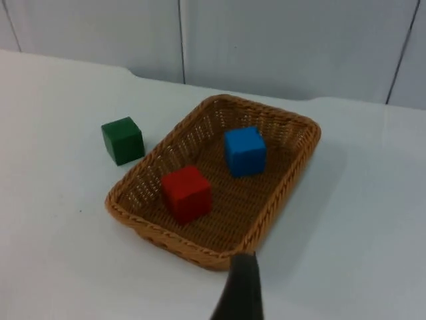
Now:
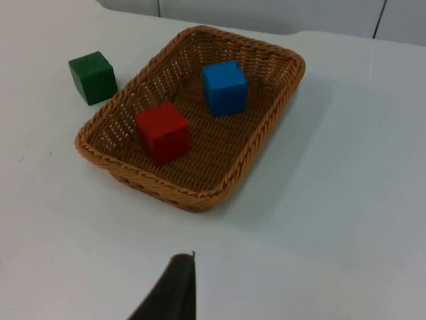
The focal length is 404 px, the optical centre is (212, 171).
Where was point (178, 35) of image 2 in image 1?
[202, 102]
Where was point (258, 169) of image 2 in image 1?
[277, 229]
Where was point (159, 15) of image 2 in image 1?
[184, 80]
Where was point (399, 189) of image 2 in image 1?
[417, 252]
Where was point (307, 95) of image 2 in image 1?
[323, 157]
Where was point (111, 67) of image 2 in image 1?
[140, 131]
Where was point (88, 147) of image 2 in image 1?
[117, 206]
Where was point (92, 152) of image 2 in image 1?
[121, 212]
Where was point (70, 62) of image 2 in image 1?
[102, 126]
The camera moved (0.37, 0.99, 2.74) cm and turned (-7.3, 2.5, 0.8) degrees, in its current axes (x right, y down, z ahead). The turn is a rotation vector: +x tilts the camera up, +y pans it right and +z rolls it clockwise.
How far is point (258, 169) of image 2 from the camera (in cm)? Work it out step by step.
Match in image 1: (277, 229)
Lens distortion: small
With the camera's turn undone = (277, 229) rotated by (7.3, -2.5, -0.8) degrees = (259, 176)
Parallax in y = 176 - 169 = 7 px, too small to triangulate
Depth ≈ 51.7 cm
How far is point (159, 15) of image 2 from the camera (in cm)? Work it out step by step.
Match in image 1: (184, 80)
Lens distortion: small
With the camera's turn undone = (184, 80) rotated by (7.3, -2.5, -0.8) degrees = (163, 24)
Parallax in y = 24 - 15 = 9 px, too small to triangulate
Depth ≈ 78.9 cm
